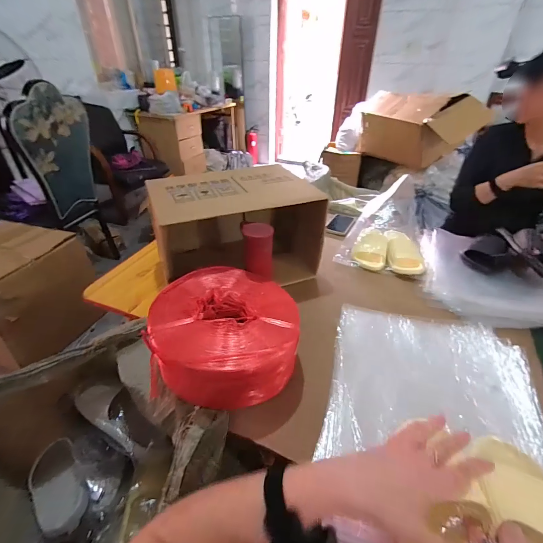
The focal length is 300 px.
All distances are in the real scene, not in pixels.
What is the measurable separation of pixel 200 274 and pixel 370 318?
384 millimetres

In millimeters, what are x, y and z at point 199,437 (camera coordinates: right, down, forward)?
(-117, 270, 486)

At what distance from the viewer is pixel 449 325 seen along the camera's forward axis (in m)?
0.636

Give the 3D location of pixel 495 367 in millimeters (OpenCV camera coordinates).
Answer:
(421, 180, 561)

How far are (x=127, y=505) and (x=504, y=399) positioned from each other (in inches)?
30.65

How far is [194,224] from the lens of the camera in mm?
955

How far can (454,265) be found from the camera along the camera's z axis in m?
0.969

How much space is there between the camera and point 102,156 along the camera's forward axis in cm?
240.5

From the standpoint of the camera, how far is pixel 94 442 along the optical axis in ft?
2.309

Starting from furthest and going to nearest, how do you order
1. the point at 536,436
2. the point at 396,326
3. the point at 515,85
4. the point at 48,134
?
the point at 48,134 > the point at 515,85 > the point at 396,326 > the point at 536,436

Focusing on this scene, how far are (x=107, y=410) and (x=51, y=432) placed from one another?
35.8 cm

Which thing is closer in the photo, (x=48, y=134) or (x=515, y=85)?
(x=515, y=85)

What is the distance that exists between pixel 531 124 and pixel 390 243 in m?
0.696

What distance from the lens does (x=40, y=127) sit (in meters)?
1.413

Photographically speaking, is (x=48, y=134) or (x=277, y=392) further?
(x=48, y=134)

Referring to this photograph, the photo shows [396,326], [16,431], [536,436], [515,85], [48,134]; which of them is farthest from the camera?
[48,134]

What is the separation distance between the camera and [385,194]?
1171 mm

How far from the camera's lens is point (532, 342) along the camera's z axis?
70.5cm

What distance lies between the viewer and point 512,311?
76.5 cm

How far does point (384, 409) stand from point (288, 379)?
0.604ft

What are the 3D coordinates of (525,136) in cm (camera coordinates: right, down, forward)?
(91.5, -48.9, 107.6)

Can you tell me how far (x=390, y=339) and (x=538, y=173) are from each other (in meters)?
0.864

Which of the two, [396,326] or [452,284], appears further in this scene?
[452,284]
